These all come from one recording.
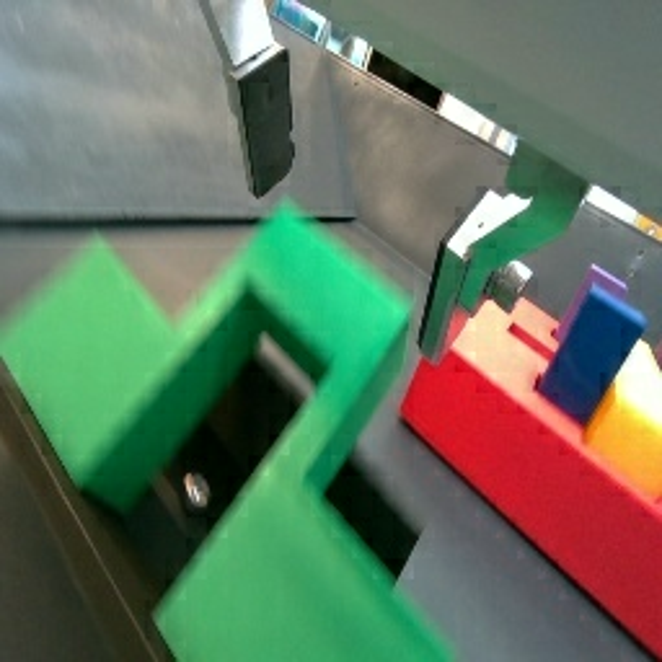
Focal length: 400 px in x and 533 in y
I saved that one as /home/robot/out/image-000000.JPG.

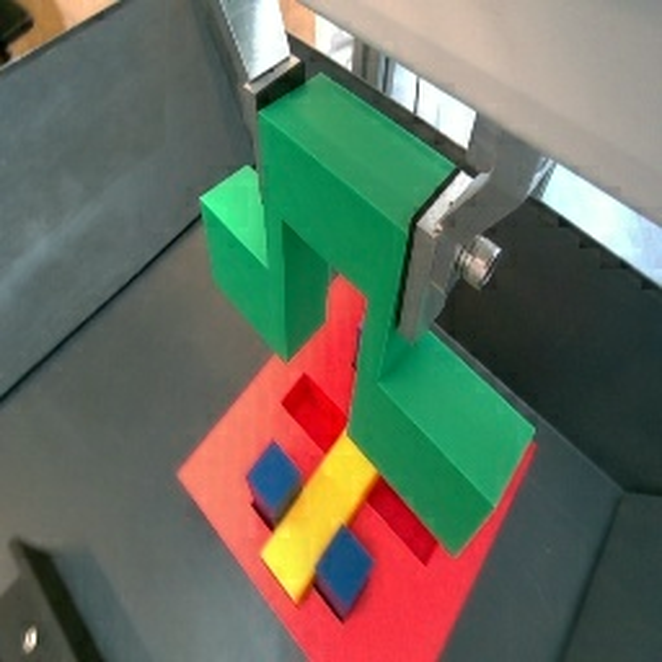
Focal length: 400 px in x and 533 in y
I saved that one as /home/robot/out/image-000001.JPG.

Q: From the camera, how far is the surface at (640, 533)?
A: 364 mm
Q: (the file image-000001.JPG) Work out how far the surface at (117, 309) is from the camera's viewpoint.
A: 488 mm
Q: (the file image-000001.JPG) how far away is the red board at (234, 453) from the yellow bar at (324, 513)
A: 97 mm
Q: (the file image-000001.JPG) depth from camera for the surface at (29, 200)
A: 446 mm
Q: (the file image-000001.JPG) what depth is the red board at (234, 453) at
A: 361 mm
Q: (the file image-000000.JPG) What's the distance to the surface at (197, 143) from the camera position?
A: 373 mm
